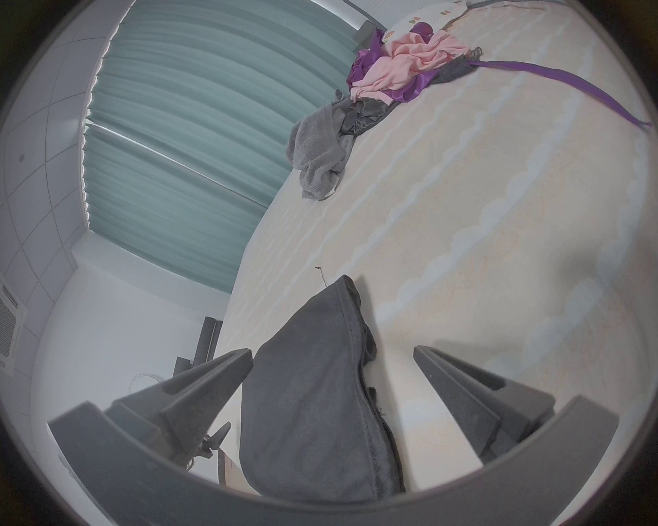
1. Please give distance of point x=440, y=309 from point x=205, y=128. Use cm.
~179.5 cm
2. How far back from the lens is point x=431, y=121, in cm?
~16.6 cm
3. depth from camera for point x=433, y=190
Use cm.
~13.9 cm
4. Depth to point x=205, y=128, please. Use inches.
~40.5 in
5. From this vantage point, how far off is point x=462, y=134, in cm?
~12.5 cm
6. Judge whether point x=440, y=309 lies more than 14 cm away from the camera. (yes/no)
No
